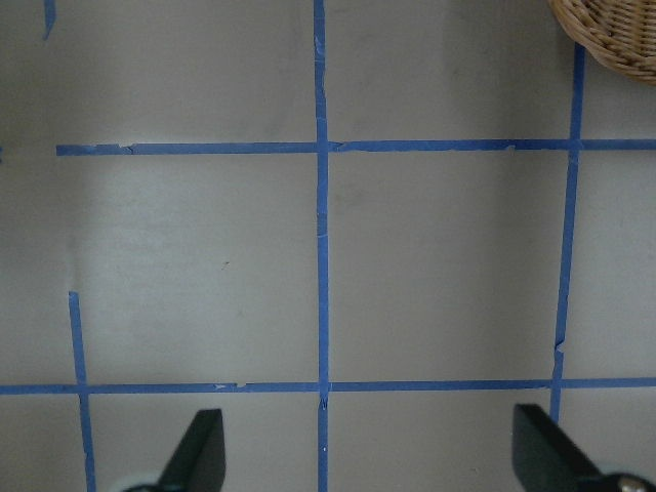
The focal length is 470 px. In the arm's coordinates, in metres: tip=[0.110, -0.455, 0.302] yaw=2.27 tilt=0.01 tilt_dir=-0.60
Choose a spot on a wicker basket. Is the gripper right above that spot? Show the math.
Wicker basket: at (607, 19)
Spot straight below the gripper: (346, 275)
Offset right in the picture: about 0.234 m
Offset up in the picture: about 0.230 m
Picture right, in the arm's axes = (cos(yaw), sin(yaw)) = (cos(2.27), sin(2.27)) = (-0.644, 0.765)
Picture up, in the arm's axes = (-sin(yaw), cos(yaw)) = (-0.765, -0.644)
Move = offset right * picture right + offset up * picture up = 0.234 * (-0.644, 0.765) + 0.230 * (-0.765, -0.644) = (-0.327, 0.031) m
Goal = tip + move = (0.110, -0.455) + (-0.327, 0.031) = (-0.217, -0.424) m
Length of the move = sqrt((-0.327)^2 + 0.031^2) = 0.328 m
Lined up (within 0.02 m)? 0.328 >= 0.02, so no
